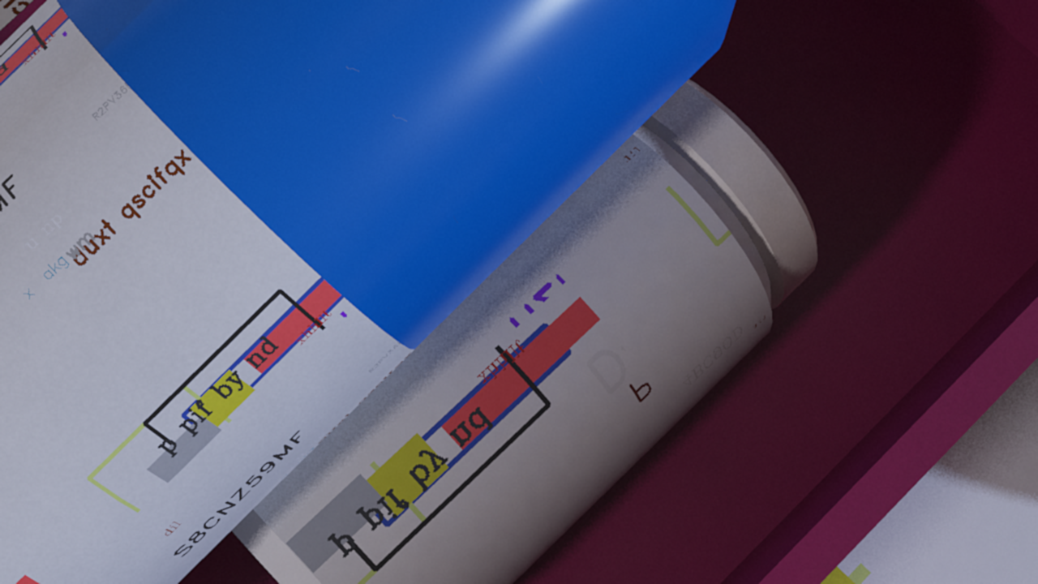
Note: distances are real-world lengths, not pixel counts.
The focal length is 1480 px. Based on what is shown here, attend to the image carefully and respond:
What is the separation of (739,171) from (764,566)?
8.8 centimetres

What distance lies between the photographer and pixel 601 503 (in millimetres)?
362

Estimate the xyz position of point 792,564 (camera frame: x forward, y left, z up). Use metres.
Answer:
(0.242, -0.045, -0.045)

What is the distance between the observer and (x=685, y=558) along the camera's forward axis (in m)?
0.36

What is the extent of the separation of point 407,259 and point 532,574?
0.14m

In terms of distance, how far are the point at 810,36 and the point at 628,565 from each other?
0.15 meters

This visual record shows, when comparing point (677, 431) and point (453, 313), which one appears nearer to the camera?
point (453, 313)

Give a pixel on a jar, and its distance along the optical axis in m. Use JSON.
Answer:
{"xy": [552, 367], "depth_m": 0.299}

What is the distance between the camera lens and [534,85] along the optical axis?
234mm

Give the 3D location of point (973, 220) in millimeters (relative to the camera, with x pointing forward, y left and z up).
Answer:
(383, -117, 19)

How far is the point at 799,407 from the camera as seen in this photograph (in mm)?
369

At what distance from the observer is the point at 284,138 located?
0.22 metres

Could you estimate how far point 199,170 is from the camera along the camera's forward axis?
0.731 feet

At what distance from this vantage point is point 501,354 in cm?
29.8

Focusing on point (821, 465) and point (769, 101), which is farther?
point (769, 101)

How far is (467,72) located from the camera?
22.8 centimetres

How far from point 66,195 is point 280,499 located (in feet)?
0.29

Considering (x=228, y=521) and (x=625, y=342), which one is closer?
(x=228, y=521)
